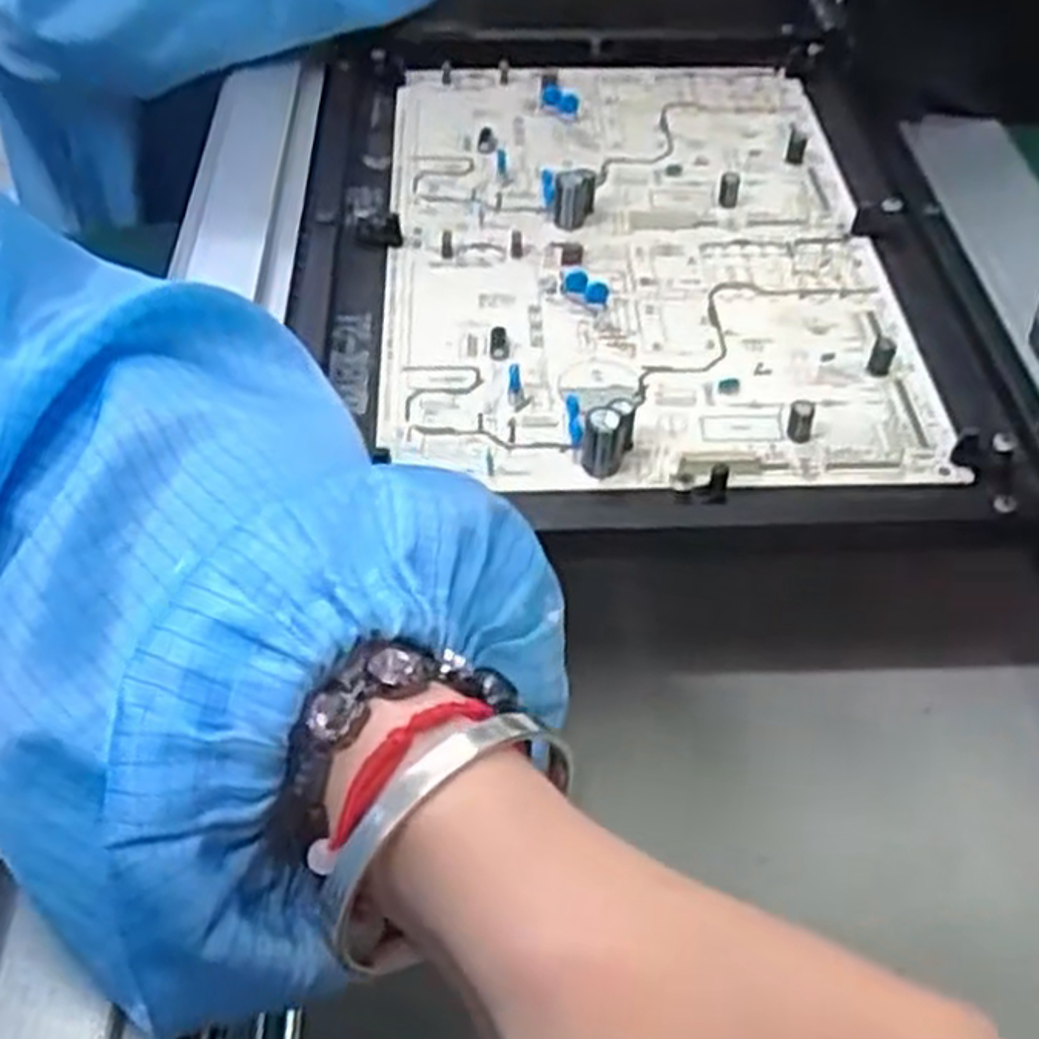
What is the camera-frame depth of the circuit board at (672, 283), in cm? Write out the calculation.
Opposite edges: (374, 431), (955, 431)
True size across the line of sight ≈ 23.6 cm
Size in pixels = 955 − 374 = 581 px
Focal length ≈ 1090 px
Depth = focal length × true size ÷ size in pixels = 1090 × 23.6 ÷ 581 = 44.3 cm
